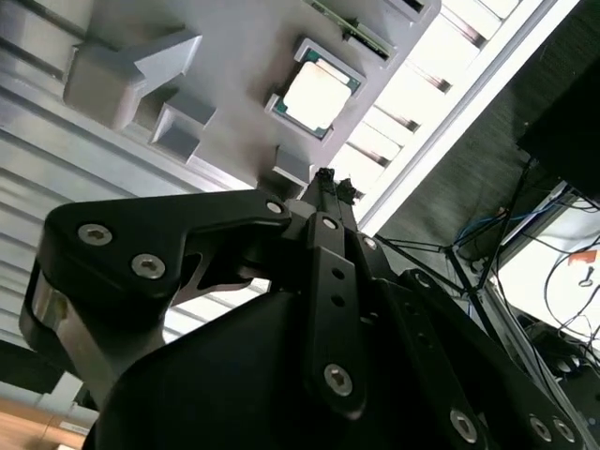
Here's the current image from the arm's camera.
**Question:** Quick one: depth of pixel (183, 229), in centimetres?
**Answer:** 8.7 cm

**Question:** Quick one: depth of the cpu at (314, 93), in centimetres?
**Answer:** 28.7 cm

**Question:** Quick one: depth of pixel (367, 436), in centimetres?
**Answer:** 6.2 cm

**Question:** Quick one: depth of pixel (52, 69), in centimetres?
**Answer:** 30.2 cm

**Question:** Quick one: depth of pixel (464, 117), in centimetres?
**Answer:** 31.7 cm

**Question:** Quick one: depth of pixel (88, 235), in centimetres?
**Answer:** 7.3 cm

